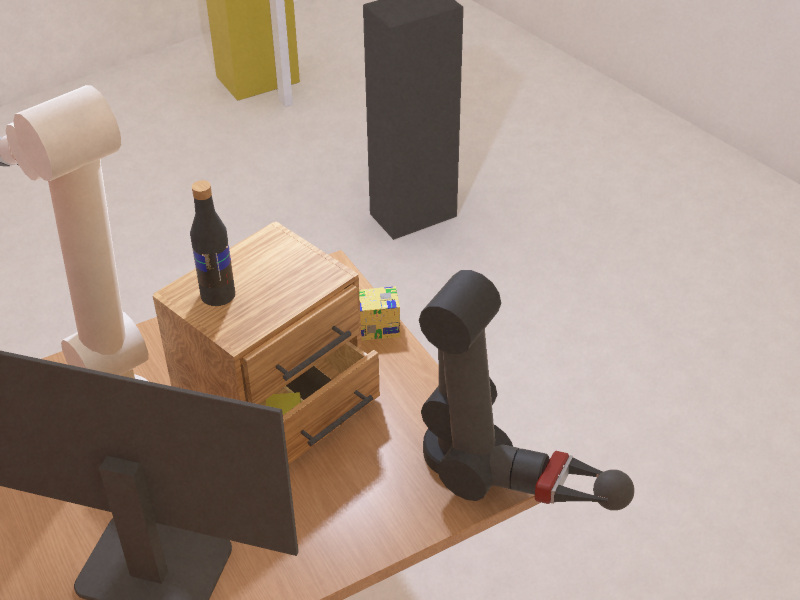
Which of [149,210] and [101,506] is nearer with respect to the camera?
[101,506]

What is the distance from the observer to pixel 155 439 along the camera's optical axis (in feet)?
5.27

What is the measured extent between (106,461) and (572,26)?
135.19 inches

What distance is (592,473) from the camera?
190.0 centimetres

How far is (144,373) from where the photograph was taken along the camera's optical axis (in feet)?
7.16

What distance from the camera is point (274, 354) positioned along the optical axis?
6.215 ft

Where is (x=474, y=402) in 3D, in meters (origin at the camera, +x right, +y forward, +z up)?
(0.121, 1.838, -0.166)

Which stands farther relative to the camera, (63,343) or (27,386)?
(63,343)

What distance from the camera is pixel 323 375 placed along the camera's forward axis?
84.38 inches

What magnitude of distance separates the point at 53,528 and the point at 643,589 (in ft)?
4.92

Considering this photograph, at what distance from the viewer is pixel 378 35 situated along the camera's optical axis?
10.993 feet

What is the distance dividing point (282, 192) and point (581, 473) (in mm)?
2315

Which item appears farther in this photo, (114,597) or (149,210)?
(149,210)

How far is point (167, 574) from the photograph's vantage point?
6.004 ft

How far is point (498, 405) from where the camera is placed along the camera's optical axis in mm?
3236

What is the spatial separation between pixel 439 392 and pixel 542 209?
210.9 centimetres

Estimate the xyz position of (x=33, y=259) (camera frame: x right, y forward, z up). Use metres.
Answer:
(-1.210, 3.739, 0.134)

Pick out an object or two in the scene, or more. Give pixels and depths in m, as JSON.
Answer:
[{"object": "bottle", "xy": [211, 249], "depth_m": 1.845}]
